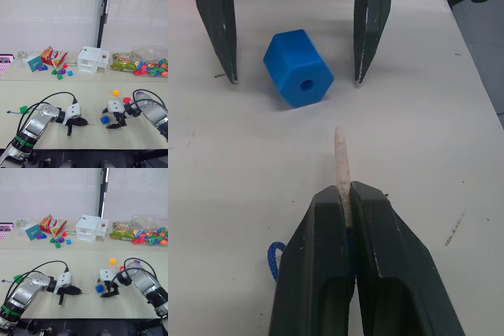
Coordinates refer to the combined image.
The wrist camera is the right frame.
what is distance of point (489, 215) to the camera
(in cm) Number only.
13.0

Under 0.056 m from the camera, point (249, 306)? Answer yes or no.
No

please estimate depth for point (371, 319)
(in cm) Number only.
6.5

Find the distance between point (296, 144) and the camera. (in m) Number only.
0.141

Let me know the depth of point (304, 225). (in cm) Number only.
7.4

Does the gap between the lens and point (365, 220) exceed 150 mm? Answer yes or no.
No

